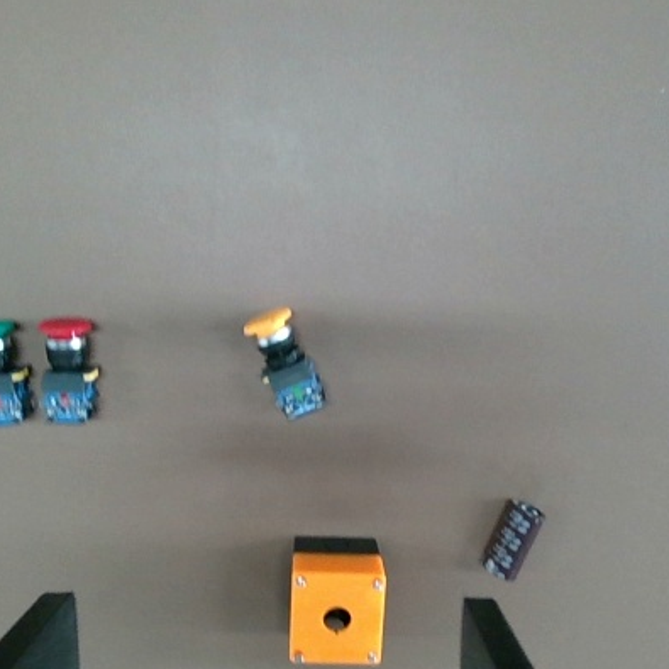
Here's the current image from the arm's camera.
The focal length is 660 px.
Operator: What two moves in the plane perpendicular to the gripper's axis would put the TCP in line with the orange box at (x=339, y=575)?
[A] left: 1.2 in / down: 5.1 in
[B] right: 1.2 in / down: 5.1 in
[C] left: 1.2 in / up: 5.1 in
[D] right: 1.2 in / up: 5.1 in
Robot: B
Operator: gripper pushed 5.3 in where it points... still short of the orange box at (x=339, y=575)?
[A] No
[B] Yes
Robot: B
